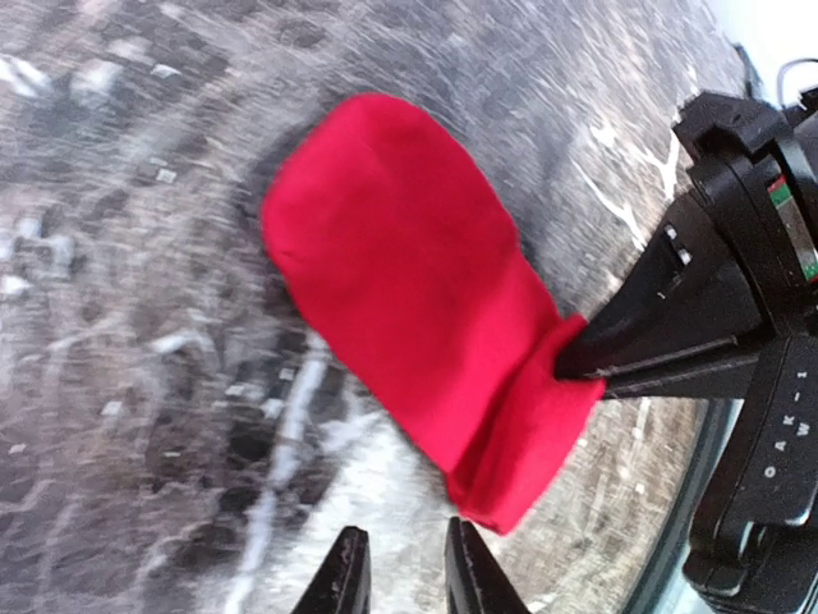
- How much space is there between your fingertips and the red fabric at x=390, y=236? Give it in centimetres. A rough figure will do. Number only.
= 8
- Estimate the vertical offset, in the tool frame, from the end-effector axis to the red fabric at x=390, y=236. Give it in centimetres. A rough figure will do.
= up by 5
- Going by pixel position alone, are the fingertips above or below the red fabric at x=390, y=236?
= below
